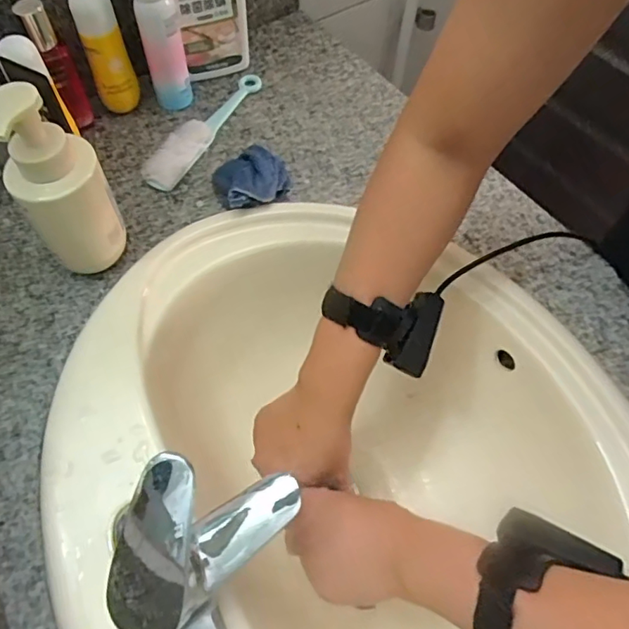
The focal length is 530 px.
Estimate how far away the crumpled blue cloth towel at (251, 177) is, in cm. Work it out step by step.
Edge pixels: (215, 194), (286, 165)
Real size parallel to the image plane ~ 8.2 cm
Size in the image = sqrt((286 - 215)**2 + (194 - 165)**2) = 77 px
Distance from the camera = focal length * real size / size in the image = 530 * 8.2 / 77 = 56.4 cm
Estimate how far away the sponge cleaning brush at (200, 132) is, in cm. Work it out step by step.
Edge pixels: (253, 74), (150, 187)
Real size parallel to the image plane ~ 18.0 cm
Size in the image = sqrt((253 - 150)**2 + (187 - 74)**2) = 153 px
Distance from the camera = focal length * real size / size in the image = 530 * 18.0 / 153 = 62.4 cm
